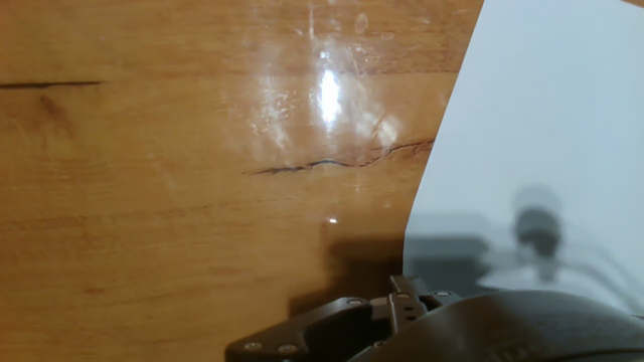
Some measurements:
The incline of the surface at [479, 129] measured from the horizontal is 0 degrees.
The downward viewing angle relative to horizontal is 88 degrees.
